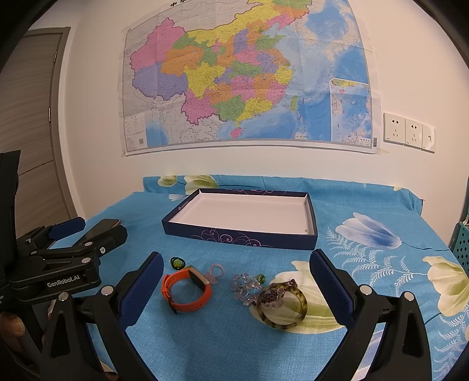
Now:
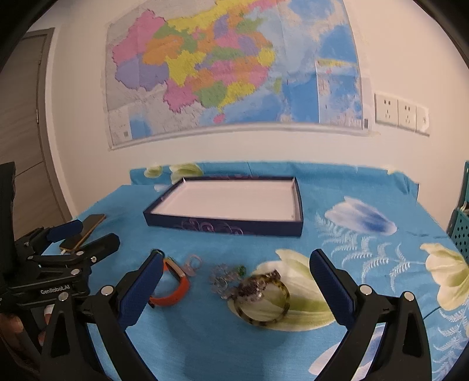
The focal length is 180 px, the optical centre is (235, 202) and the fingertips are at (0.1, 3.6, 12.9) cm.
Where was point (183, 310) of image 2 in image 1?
[205, 315]
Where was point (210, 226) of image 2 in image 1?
[230, 237]
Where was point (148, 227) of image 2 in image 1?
[166, 235]
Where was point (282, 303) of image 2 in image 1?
[300, 309]
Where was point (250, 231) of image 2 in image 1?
[267, 243]
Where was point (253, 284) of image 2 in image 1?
[273, 292]
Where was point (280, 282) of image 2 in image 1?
[299, 290]
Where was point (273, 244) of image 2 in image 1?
[289, 256]
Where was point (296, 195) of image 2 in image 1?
[309, 210]
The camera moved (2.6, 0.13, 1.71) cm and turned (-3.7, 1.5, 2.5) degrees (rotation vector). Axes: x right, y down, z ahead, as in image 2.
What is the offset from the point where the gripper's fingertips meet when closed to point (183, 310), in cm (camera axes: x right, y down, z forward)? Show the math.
In image 1: (205, 315)
Lens distortion: too large to triangulate
Depth by eye: about 17.4 cm
Right of the camera: about -6.0 cm
Down from the camera: about 12.4 cm
Offset = (right, down, depth) - fingertips = (-6.0, 12.4, 17.4) - (0.1, 3.6, 12.9) = (-6.1, 8.8, 4.5) cm
Between the fingers? no
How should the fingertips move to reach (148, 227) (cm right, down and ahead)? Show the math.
In image 1: (166, 235)
Lens distortion: too large to triangulate
Depth by eye: about 32.8 cm
Right of the camera: about -17.3 cm
Down from the camera: about 5.0 cm
Offset = (right, down, depth) - fingertips = (-17.3, 5.0, 32.8) - (0.1, 3.6, 12.9) = (-17.4, 1.4, 19.9) cm
Between the fingers? no
